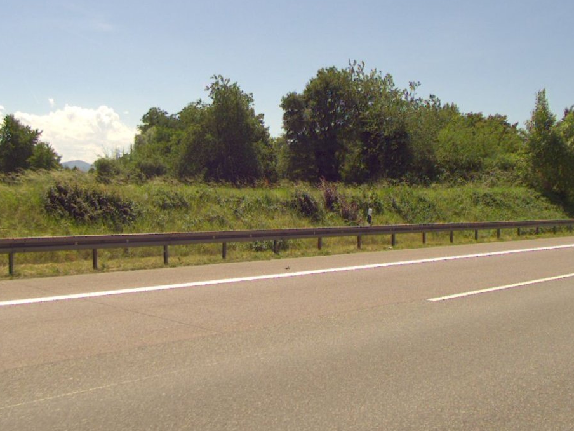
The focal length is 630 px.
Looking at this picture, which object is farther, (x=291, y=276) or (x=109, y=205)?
(x=109, y=205)

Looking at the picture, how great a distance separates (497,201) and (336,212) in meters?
14.6

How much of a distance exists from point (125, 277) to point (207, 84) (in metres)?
53.1

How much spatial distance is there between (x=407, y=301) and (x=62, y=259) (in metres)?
9.40

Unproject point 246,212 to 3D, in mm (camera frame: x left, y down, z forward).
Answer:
(1463, -123, 22299)

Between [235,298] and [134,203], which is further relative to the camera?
[134,203]

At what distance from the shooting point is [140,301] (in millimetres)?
9383

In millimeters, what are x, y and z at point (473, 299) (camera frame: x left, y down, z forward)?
(-2842, 1244, 10150)

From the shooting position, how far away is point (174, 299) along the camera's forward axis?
9.54 m

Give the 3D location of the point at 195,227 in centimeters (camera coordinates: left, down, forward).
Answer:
(289, 37, 1966)

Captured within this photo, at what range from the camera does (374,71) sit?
59175mm

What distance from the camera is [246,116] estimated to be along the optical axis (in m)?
63.1

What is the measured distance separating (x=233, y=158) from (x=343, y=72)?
51.0 feet

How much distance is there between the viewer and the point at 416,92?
181ft

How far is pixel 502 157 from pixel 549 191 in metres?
11.0

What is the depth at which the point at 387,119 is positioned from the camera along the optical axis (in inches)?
2166

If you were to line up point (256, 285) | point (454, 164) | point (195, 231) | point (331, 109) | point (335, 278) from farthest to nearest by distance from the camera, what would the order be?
point (331, 109)
point (454, 164)
point (195, 231)
point (335, 278)
point (256, 285)

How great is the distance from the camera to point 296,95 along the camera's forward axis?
2389 inches

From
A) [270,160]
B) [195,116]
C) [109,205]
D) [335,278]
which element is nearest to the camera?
[335,278]

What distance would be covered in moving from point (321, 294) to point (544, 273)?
5806 mm

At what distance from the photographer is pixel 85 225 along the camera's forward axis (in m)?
16.9

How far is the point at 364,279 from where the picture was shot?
12409 millimetres
